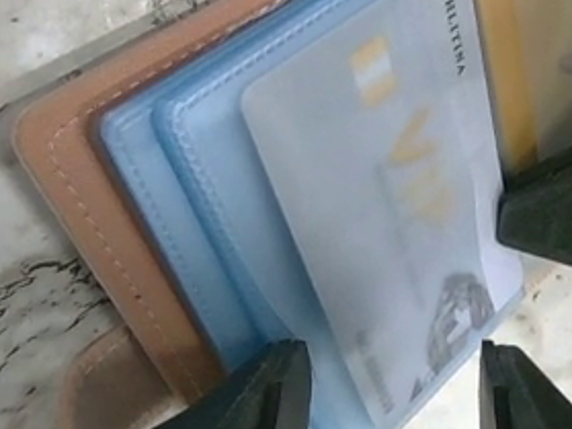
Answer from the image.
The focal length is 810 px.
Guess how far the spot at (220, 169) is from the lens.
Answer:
About 12.8 cm
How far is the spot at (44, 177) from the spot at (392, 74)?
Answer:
About 6.0 cm
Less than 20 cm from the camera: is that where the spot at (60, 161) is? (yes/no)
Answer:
Yes
